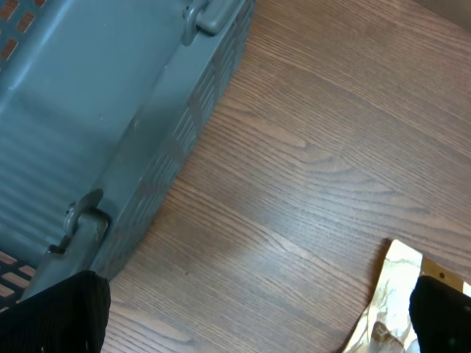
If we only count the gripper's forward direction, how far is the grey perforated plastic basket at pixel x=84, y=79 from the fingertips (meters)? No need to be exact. 0.33 meters
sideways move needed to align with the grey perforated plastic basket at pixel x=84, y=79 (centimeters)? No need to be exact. Left by 21 centimeters
